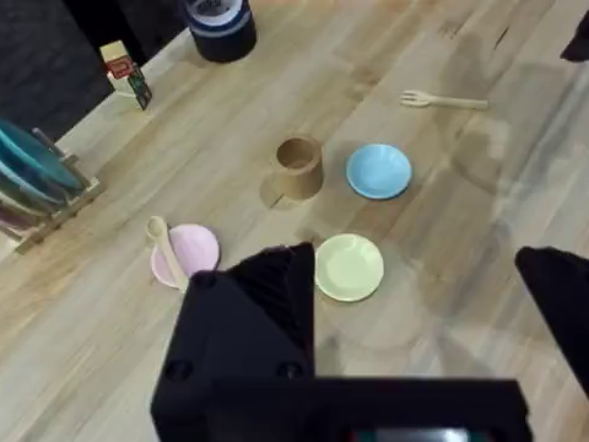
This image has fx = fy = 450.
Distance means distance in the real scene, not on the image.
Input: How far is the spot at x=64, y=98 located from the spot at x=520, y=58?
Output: 69.9 inches
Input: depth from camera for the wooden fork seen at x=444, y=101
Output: 23.3 inches
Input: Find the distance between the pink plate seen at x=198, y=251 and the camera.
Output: 20.9 inches
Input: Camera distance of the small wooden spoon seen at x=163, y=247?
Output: 21.1 inches
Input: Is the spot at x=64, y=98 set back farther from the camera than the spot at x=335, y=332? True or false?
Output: True
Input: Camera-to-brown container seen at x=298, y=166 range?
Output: 21.3 inches
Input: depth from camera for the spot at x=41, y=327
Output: 20.4 inches
